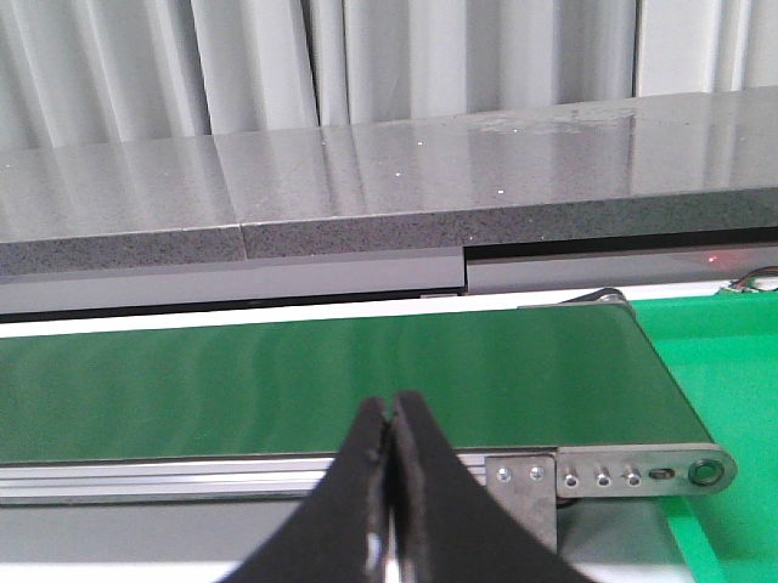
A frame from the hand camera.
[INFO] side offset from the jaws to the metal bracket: Right by 62 mm
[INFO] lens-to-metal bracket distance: 297 mm
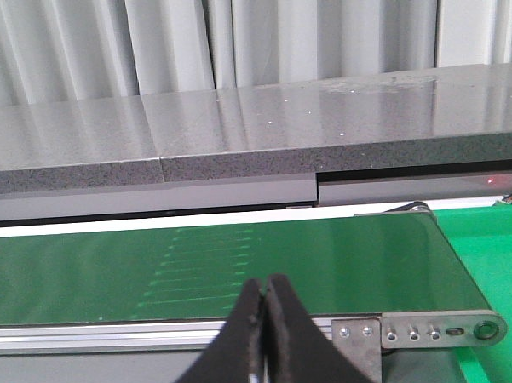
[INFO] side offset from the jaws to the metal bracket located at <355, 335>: Right by 62 mm
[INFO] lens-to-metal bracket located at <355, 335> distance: 297 mm
